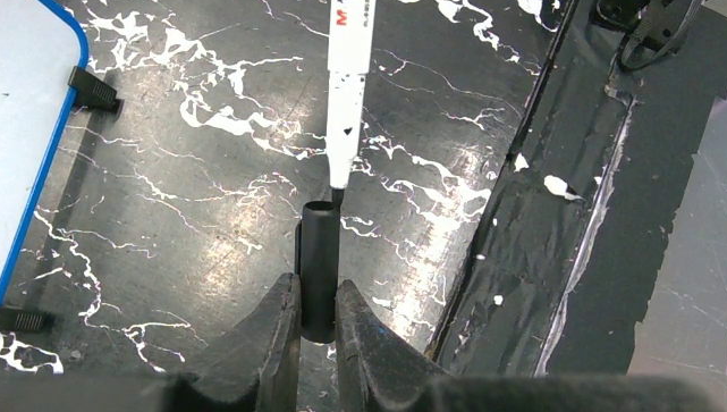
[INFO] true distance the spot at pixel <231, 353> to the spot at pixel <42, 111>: 26.9 centimeters
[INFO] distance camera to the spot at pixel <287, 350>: 9.4 centimeters
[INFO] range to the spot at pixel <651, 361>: 33.2 centimeters
